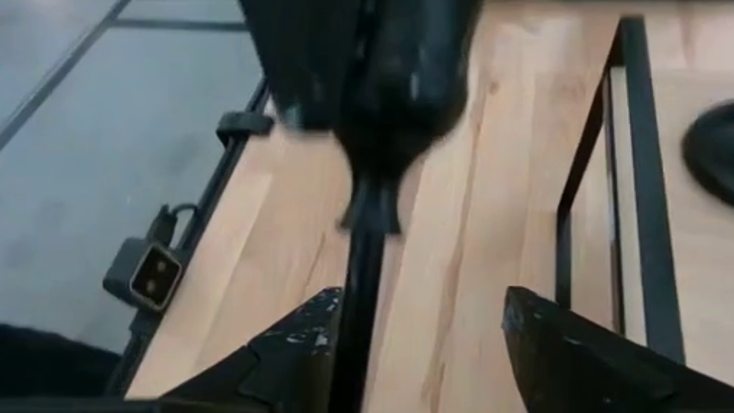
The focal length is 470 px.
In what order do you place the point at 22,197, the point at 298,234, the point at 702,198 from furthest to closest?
the point at 22,197
the point at 298,234
the point at 702,198

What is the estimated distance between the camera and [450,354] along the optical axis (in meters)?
0.33

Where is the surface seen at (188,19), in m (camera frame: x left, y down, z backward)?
(0.855, -0.896, -2.301)

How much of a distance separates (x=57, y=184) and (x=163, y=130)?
1.426ft

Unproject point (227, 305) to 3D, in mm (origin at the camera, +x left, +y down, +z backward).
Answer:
(115, 82, -388)

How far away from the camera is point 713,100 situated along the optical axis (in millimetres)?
243

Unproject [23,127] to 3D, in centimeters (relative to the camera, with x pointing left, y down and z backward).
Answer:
(144.3, -33.0, -200.5)

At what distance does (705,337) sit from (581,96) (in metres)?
0.33

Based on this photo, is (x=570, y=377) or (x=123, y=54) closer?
(x=570, y=377)

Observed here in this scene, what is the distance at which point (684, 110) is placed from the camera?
24.2 cm

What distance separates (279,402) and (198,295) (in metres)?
0.36

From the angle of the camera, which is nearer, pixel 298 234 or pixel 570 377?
pixel 570 377

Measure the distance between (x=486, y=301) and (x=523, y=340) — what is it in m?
0.27

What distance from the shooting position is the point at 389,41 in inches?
2.55

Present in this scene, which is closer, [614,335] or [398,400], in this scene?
[614,335]

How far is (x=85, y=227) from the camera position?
1628 millimetres

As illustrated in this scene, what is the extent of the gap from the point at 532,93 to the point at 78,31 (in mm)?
2610

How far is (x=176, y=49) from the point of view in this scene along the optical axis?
216.9 centimetres

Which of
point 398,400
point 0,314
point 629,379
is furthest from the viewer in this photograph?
point 0,314

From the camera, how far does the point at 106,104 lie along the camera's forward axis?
79.21 inches

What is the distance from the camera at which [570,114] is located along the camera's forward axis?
447mm

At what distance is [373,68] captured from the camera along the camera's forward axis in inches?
2.57

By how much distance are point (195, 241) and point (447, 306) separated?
0.23 m
